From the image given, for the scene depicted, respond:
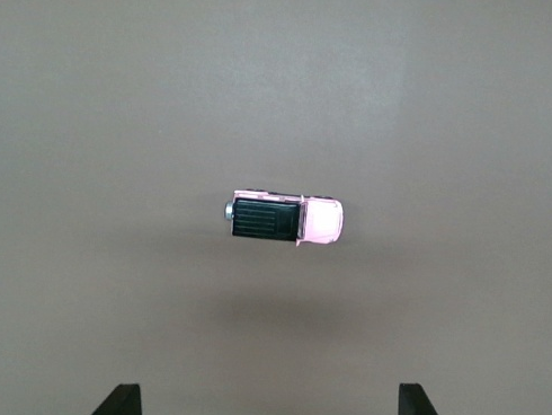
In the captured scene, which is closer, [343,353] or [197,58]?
[197,58]

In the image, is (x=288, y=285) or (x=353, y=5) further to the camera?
(x=288, y=285)

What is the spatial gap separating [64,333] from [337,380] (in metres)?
0.346

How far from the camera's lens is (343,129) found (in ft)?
1.636

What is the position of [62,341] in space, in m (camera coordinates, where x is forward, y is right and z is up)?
(0.549, -0.266, -0.167)

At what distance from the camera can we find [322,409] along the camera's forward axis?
0.547 m

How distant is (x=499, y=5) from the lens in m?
0.471

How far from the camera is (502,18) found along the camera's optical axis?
1.551 feet

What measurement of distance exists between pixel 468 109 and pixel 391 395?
0.361 metres

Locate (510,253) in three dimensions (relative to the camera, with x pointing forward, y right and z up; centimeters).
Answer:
(50.8, 28.3, -5.5)

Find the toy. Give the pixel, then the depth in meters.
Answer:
(283, 217), 0.476 meters

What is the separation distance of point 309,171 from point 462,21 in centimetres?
23.4

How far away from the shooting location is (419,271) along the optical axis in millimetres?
516

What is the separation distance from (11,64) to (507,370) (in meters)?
0.692

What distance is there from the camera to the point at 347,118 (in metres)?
0.497

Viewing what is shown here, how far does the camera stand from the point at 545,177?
1.620ft

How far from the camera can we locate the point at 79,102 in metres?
0.508

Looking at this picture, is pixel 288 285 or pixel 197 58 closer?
pixel 197 58
